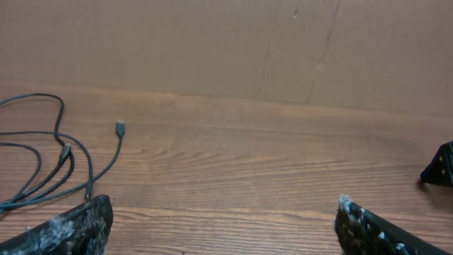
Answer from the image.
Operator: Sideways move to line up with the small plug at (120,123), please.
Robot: left: 7.7 inches
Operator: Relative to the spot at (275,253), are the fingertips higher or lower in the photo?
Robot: higher
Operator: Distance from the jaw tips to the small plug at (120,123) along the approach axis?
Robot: approx. 12.2 inches
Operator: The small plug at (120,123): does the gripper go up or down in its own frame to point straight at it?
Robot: down
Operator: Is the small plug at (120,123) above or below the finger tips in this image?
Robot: above
